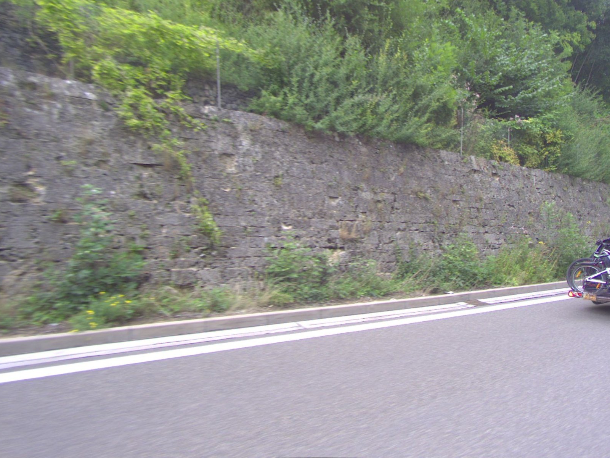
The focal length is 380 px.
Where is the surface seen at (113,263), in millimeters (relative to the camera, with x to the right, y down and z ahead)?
(-3015, 529, 6067)

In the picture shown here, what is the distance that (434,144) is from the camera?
10.8m

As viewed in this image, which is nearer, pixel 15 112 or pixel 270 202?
pixel 15 112

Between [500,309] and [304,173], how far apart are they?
4892 millimetres

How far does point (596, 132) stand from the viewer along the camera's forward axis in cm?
1678

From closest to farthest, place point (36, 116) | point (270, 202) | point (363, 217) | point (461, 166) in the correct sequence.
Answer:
1. point (36, 116)
2. point (270, 202)
3. point (363, 217)
4. point (461, 166)

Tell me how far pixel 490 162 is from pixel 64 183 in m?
11.7

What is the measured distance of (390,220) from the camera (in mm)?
9286

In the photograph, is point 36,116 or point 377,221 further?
point 377,221

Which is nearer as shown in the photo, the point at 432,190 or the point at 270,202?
the point at 270,202

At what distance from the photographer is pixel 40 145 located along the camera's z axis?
6.14m

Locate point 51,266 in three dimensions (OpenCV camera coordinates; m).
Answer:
(-3.77, 0.55, 5.77)

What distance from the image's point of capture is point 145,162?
687cm

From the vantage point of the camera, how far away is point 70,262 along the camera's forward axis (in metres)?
5.64

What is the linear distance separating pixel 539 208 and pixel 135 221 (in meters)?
13.1

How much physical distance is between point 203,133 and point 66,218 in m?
2.78

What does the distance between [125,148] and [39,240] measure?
1962 mm

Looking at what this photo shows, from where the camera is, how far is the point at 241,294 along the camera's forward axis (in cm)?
700

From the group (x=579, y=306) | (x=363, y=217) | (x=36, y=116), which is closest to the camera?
(x=579, y=306)

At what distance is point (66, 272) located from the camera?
18.4ft

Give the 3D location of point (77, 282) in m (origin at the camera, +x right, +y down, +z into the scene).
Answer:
(-3.41, 0.77, 5.81)

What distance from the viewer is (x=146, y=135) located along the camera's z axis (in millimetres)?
6933

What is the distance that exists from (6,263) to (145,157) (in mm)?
2548
